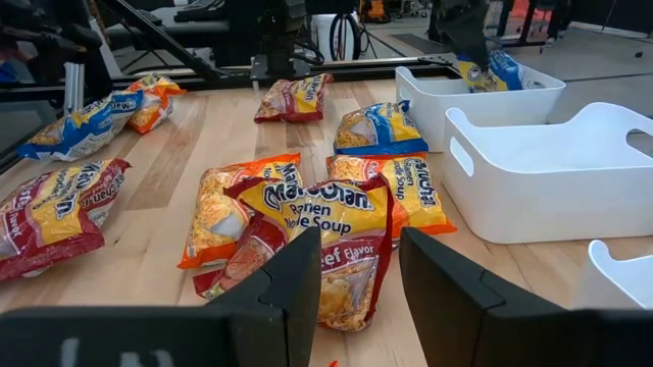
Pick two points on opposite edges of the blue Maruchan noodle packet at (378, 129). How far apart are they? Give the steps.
Physical span ≈ 9.7 cm
Edge pixels: (337, 133), (414, 126)
Span in the image = sqrt((414 - 337)^2 + (133 - 126)^2) = 77 px
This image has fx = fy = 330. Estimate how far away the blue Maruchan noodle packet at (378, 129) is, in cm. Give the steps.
Depth = focal length * physical span / span in the image = 330 * 9.7 / 77 = 41.6 cm
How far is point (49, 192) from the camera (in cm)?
30.2
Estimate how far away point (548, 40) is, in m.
4.26
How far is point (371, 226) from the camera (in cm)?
23.1
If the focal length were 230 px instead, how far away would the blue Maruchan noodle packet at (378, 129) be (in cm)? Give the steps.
Depth = focal length * physical span / span in the image = 230 * 9.7 / 77 = 29.0 cm
